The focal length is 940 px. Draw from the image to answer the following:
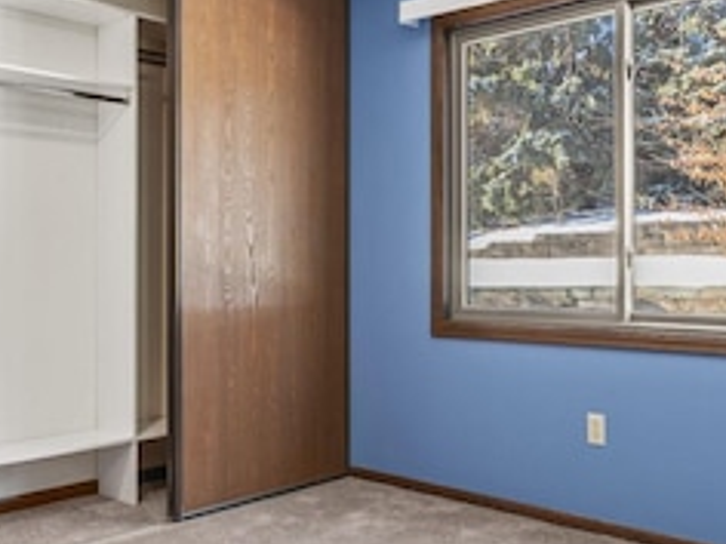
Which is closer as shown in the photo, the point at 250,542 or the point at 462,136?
the point at 250,542

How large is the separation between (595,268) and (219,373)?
5.16ft

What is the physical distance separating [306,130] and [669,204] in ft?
5.42

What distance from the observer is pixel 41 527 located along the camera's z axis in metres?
3.64

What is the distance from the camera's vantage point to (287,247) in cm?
418

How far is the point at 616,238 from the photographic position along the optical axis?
11.8 feet

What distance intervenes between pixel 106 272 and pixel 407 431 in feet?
4.92

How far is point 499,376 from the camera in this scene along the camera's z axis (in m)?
3.85

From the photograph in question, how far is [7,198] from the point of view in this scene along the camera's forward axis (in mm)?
3860

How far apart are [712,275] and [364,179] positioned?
5.54ft

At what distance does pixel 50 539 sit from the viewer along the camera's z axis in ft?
11.4

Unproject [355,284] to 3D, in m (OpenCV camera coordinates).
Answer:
(-0.04, 0.06, 4.44)

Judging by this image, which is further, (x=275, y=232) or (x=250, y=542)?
(x=275, y=232)

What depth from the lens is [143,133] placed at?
428cm

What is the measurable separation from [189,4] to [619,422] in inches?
92.0

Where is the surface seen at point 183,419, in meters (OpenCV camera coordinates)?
(-0.71, 0.58, 3.73)

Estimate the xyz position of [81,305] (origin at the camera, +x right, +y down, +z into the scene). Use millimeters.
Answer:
(-1229, 146, 4116)

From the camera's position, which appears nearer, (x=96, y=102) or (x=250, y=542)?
(x=250, y=542)

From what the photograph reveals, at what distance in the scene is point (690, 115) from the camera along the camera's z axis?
3384mm

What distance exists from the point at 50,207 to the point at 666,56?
2557 mm

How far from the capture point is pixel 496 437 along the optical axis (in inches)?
152
